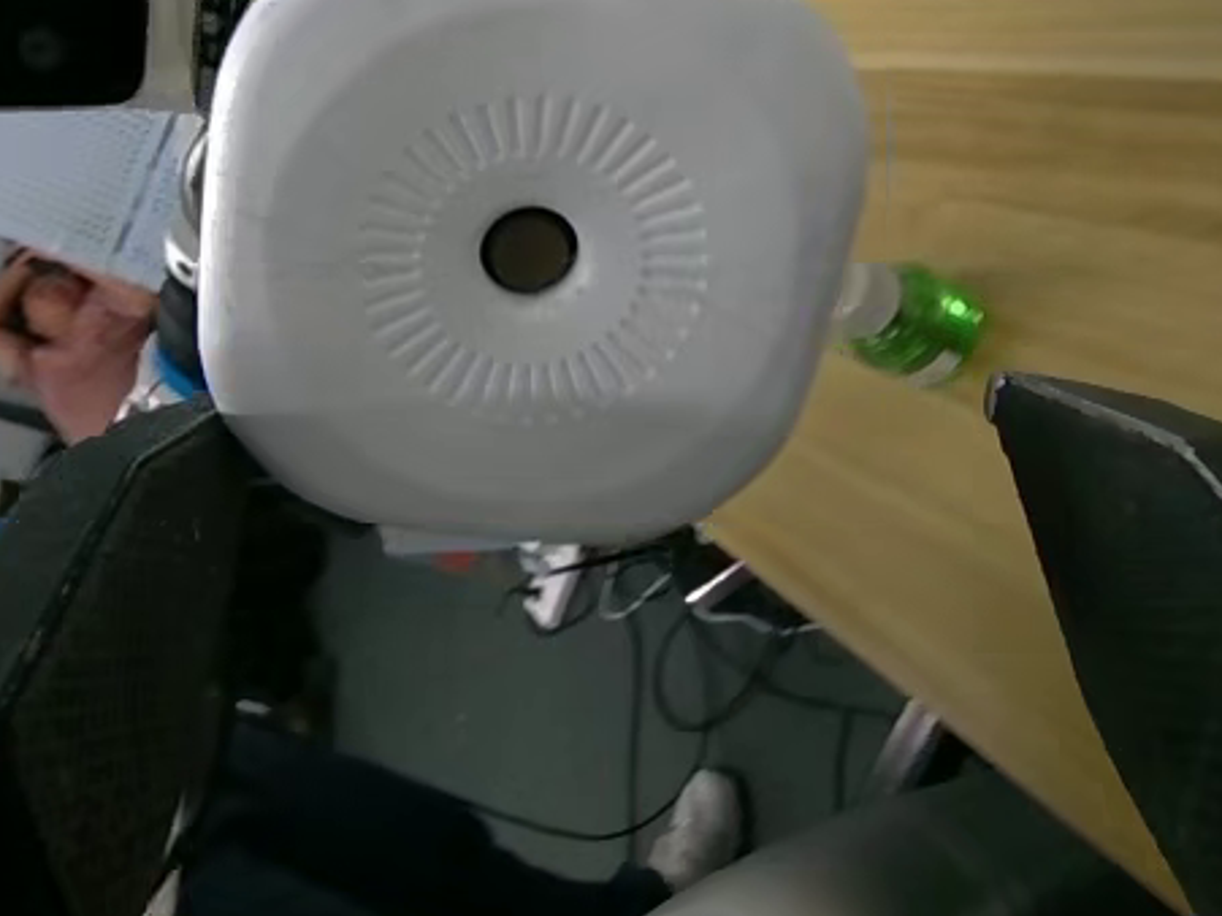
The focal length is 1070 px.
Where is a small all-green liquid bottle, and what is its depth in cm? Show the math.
Pixel: (909, 321)
Edges: (887, 369), (928, 269)
Size in the image = sqrt((928 - 887)^2 + (369 - 269)^2) = 108 px
Actual size: about 4.1 cm
Depth = focal length * actual size / size in the image = 1070 * 4.1 / 108 = 40.6 cm
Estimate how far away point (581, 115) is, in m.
0.081
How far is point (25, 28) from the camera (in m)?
0.188
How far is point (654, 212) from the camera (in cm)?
8.4
